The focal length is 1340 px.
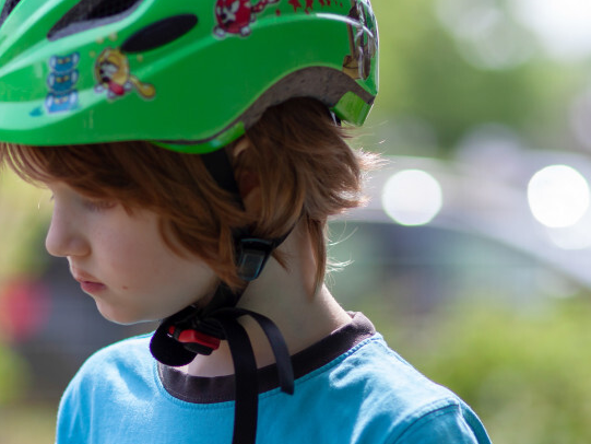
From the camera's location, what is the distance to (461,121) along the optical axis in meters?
55.2

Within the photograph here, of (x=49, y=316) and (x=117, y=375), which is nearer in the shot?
(x=117, y=375)

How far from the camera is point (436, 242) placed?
11804mm

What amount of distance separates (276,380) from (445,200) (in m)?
11.6

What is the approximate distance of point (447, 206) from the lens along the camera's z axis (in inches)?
508

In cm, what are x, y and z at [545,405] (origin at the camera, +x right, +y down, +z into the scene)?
(167, 123, 916)

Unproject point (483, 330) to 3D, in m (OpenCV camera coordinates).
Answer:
(1.36, 0.79, 9.93)

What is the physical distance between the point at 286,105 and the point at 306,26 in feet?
0.36

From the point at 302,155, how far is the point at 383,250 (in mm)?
10089

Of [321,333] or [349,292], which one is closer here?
[321,333]

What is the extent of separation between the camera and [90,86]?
5.58 feet

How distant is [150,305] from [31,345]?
380 inches

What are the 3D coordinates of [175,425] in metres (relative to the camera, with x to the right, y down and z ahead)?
(-0.16, 0.27, 1.79)

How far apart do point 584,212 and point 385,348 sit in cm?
1735

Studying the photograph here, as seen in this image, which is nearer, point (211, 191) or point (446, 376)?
point (211, 191)

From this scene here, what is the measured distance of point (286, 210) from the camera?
1788 millimetres

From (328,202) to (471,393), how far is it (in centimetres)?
790

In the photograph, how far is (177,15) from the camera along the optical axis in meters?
1.74

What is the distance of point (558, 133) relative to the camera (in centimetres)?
7414

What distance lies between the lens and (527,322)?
1000 centimetres

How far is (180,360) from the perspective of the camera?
1791mm
